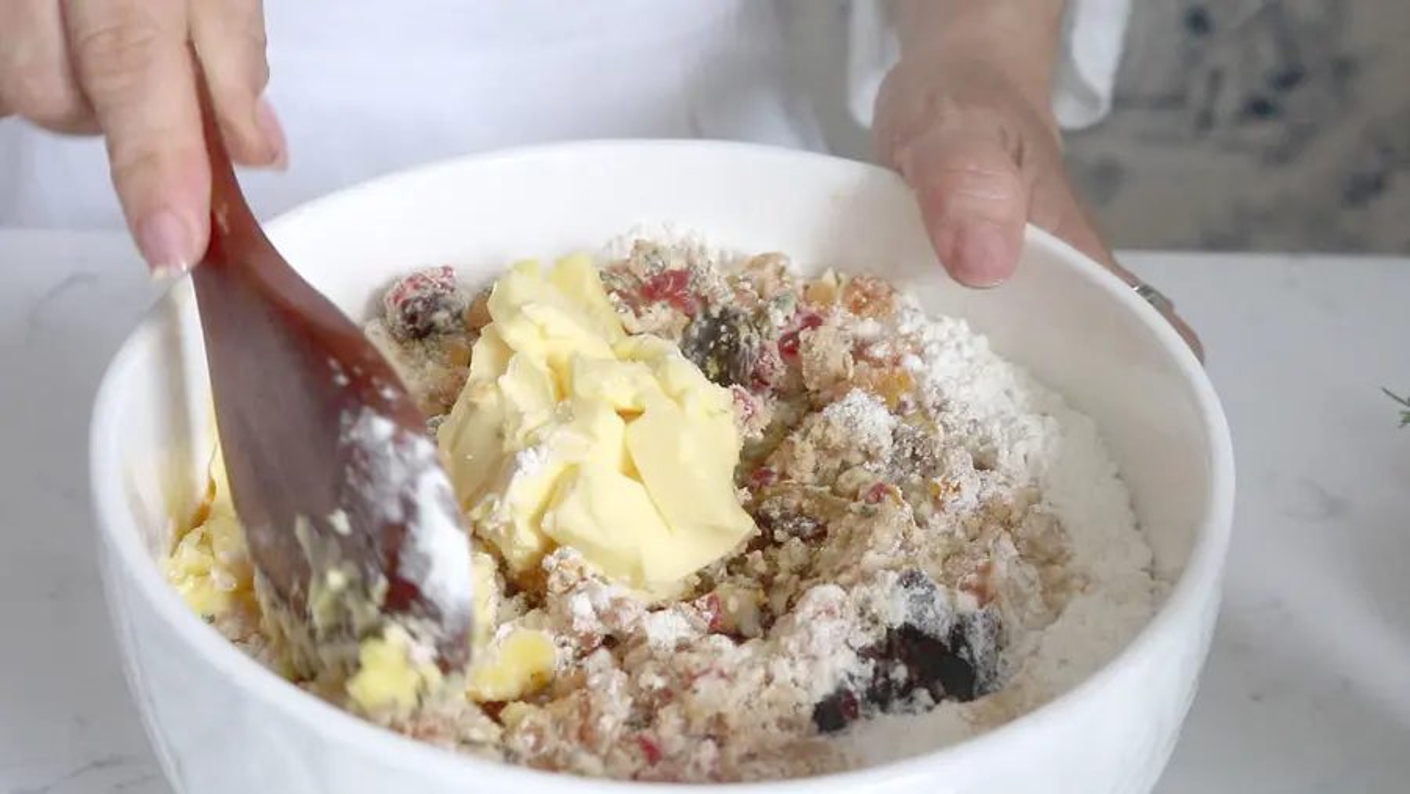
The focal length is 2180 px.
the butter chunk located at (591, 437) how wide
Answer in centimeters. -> around 6.2 centimeters
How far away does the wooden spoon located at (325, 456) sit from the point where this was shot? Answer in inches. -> around 17.7 inches
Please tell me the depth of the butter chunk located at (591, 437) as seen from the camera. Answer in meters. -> around 0.492 meters
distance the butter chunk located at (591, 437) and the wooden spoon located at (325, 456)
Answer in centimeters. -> around 6.8 centimeters
